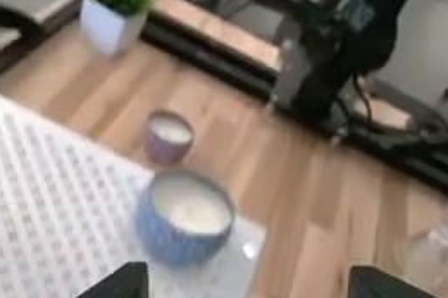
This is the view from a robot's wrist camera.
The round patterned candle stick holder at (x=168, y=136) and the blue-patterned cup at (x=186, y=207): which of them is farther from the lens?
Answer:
My answer is the round patterned candle stick holder.
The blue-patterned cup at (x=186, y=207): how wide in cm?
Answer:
5.8 cm or so.
